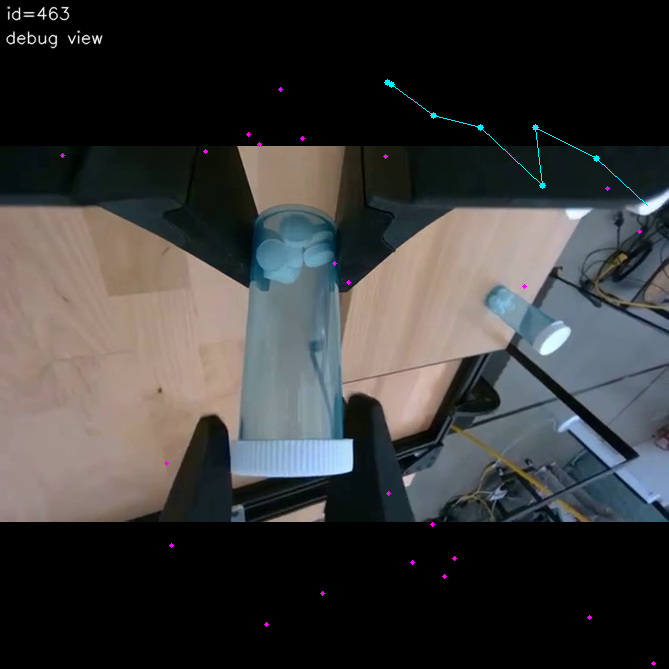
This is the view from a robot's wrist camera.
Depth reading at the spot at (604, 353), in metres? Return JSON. {"result_m": 2.85}
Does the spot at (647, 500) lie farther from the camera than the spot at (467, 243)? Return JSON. {"result": true}
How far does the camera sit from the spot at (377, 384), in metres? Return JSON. {"result_m": 0.38}
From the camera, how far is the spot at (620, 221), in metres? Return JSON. {"result_m": 1.79}
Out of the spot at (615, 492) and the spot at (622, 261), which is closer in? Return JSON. {"result": "spot at (622, 261)"}
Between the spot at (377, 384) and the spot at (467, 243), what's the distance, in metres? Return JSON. {"result_m": 0.19}
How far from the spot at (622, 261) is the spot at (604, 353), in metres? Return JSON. {"result_m": 1.19}
